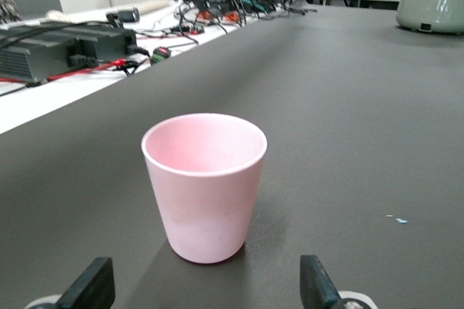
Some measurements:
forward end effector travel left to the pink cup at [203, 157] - 7.5cm.
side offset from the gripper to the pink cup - 0.8cm left.
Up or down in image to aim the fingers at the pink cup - Up.
